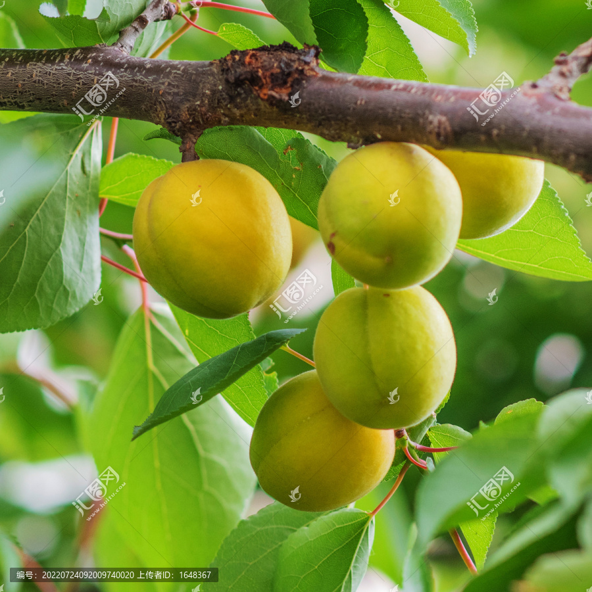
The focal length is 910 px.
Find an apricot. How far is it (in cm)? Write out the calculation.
Location: (212, 237)
Opposite edges: (149, 185), (275, 290)
Size in pixels = √((275 - 149)² + (290 - 185)²) = 164 px
Physical size ≈ 4.0 cm
Distance from the camera = focal length · physical size / size in pixels = 910 · 4.0 / 164 = 22.2 cm
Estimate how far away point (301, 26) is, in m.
0.250
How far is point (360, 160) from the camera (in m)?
0.201
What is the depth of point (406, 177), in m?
0.197
